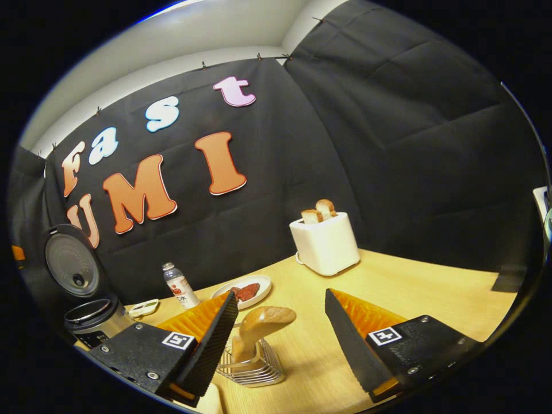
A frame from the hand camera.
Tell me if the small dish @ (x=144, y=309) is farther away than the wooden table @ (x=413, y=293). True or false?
true
